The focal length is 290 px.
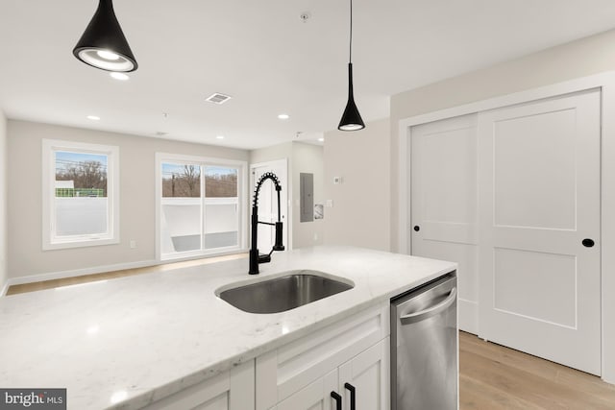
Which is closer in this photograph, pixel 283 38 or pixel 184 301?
pixel 184 301

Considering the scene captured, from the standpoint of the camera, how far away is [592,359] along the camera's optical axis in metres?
2.10

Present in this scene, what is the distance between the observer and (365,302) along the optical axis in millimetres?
1054

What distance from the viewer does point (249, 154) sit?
6.87 meters

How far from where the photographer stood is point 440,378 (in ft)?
4.66

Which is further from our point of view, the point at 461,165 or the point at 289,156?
the point at 289,156

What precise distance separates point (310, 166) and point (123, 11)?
15.0 ft

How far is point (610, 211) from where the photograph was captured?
2016mm

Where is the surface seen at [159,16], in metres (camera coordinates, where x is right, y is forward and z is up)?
(-0.96, 1.89, 1.21)

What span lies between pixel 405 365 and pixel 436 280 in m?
0.47

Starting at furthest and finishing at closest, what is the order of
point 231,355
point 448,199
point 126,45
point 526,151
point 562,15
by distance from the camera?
point 448,199, point 526,151, point 562,15, point 126,45, point 231,355

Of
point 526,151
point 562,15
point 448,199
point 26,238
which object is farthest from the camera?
point 26,238

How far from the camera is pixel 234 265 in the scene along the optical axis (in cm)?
159

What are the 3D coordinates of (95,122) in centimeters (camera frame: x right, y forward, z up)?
(-316, 436, 123)

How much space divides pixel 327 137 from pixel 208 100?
220 centimetres

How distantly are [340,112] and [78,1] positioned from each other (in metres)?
2.86

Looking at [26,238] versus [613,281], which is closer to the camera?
[613,281]

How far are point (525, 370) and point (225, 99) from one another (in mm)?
3776

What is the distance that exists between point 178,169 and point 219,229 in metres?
1.54

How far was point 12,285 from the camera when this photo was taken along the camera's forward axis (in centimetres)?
418

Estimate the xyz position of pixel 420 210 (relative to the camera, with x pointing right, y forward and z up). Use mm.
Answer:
(1199, 3107, -61)

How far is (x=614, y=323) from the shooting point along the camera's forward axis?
79.0 inches

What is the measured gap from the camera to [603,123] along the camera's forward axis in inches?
80.5
